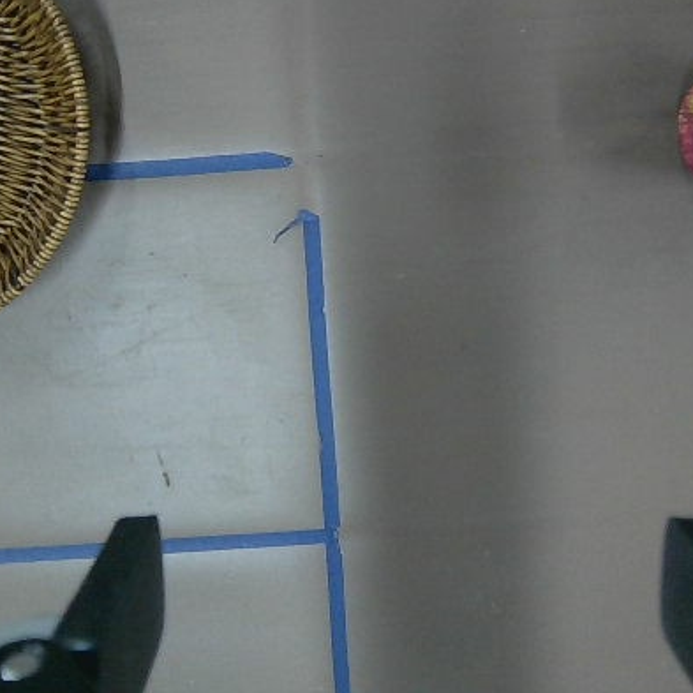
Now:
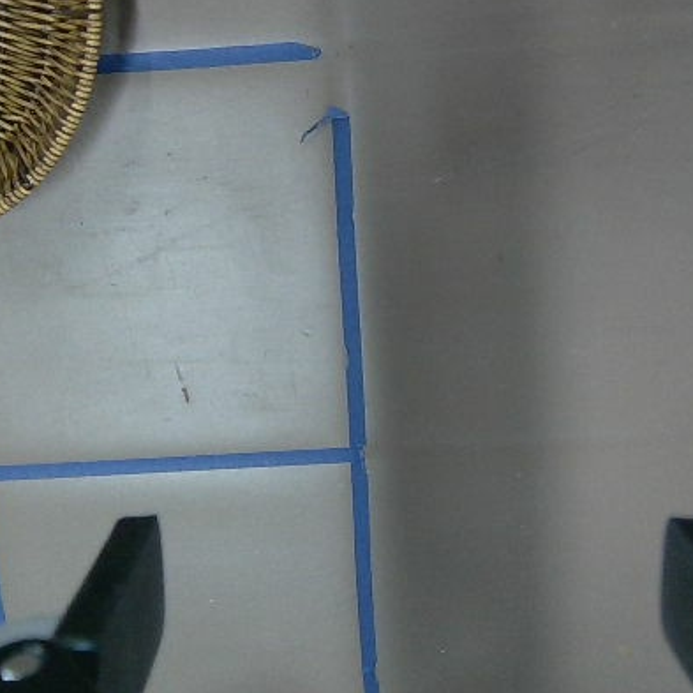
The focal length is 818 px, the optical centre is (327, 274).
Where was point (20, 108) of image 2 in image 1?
[13, 213]
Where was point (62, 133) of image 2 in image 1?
[51, 238]
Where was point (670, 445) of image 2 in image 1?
[630, 524]
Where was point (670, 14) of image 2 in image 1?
[611, 125]
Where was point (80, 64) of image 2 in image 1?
[68, 176]
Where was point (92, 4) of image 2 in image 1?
[80, 123]
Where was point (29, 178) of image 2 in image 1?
[19, 280]
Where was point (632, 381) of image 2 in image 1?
[590, 463]
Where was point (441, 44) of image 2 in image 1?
[402, 153]
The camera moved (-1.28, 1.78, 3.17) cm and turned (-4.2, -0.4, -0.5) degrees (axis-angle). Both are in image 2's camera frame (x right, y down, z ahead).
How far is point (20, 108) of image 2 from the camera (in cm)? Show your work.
Match in image 1: (13, 213)
Lens distortion: small
With the camera's turn undone = (13, 213) rotated by (4.2, 0.4, 0.5) degrees = (18, 150)
Parallax in y = 150 - 108 = 42 px
Pixels from centre = 150 - 274 = -124 px
Depth = (focal length * move down - pixels from centre * move ahead) / parallax = (818 * 1.78 - (-124) * 3.17) / 42 = (1456.04 - (-393.08)) / 42 = 1849.12 / 42 = 44.0 cm
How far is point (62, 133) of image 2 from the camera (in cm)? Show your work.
Match in image 1: (51, 238)
Lens distortion: small
With the camera's turn undone = (51, 238) rotated by (4.2, 0.4, 0.5) degrees = (56, 175)
Parallax in y = 175 - 133 = 42 px
Pixels from centre = 175 - 274 = -99 px
Depth = (focal length * move down - pixels from centre * move ahead) / parallax = (818 * 1.78 - (-99) * 3.17) / 42 = (1456.04 - (-313.83)) / 42 = 1769.87 / 42 = 42.1 cm
